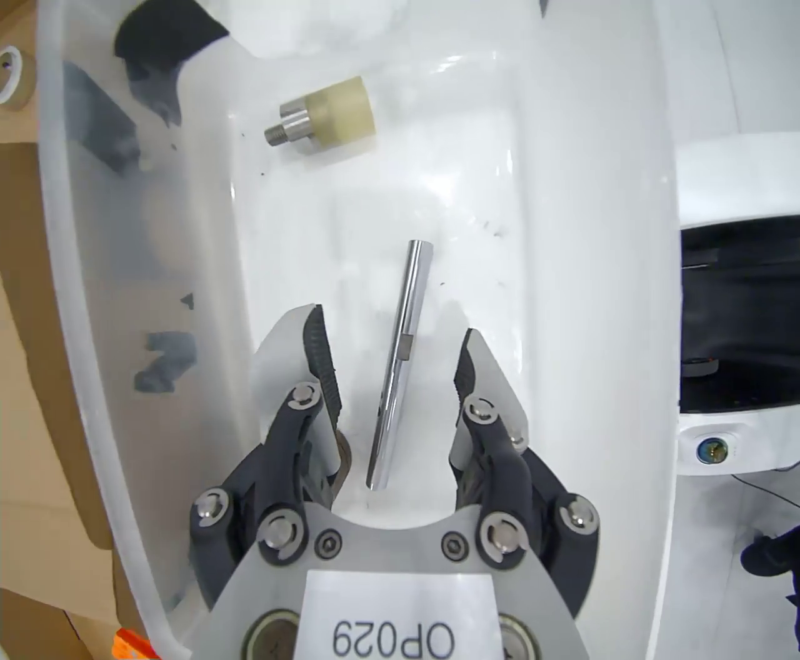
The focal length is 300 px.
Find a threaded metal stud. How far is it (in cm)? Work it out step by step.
Position in the image: (325, 120)
Edge pixels: (266, 140), (370, 104)
Span in the image = sqrt((370 - 266)**2 + (140 - 104)**2) = 110 px
Actual span ~ 6.1 cm
Distance = focal length * actual span / span in the image = 300 * 6.1 / 110 = 16.6 cm
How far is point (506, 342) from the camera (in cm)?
17.4
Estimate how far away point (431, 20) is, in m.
0.157
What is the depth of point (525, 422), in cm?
8.9
